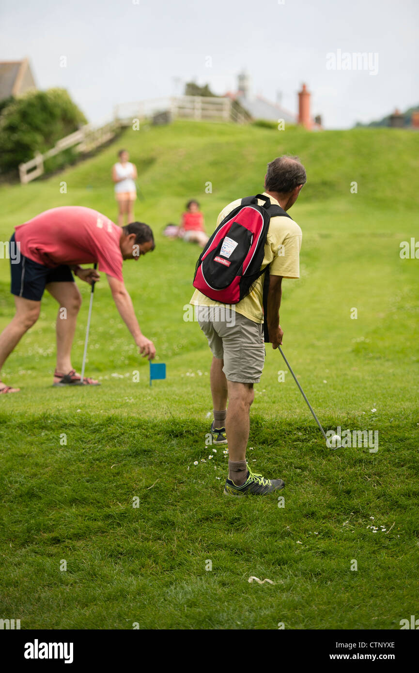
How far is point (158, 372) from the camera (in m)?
6.336
